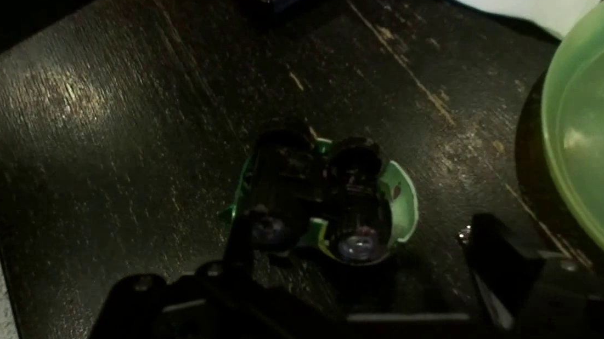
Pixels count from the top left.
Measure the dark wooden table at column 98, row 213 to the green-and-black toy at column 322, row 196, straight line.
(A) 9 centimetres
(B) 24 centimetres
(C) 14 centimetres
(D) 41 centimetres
C

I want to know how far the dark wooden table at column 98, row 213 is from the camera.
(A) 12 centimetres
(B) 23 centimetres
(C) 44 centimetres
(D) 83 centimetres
B

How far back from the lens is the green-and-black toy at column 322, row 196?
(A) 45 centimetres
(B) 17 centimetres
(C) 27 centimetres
B

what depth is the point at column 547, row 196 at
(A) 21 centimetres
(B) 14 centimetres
A

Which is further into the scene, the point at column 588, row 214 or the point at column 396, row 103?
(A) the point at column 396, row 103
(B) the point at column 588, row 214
A

